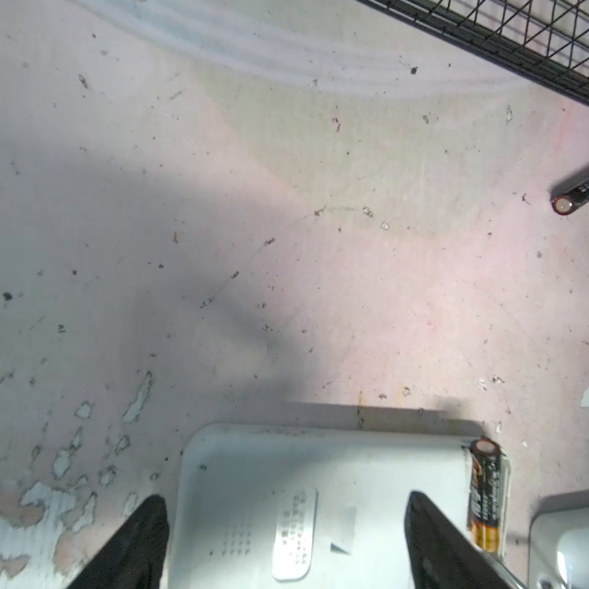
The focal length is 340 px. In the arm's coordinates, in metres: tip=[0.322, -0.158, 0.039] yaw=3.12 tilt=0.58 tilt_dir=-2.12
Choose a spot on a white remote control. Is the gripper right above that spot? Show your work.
White remote control: at (315, 485)
Going straight down, the gripper lands at: (258, 477)
Error right in the picture ≈ 0.019 m
Error up in the picture ≈ -0.005 m
Picture right, in the arm's axes = (cos(yaw), sin(yaw)) = (cos(3.12), sin(3.12)) = (-1.000, 0.022)
Picture up, in the arm's axes = (-sin(yaw), cos(yaw)) = (-0.022, -1.000)
Move = error right * picture right + error up * picture up = 0.019 * (-1.000, 0.022) + (-0.005) * (-0.022, -1.000) = (-0.019, 0.005) m
Goal = tip + move = (0.322, -0.158) + (-0.019, 0.005) = (0.303, -0.153) m
Distance to move = sqrt((-0.019)^2 + 0.005^2) = 0.01965 m
Lined up (within 0.02 m)? 0.01965 < 0.02, so yes
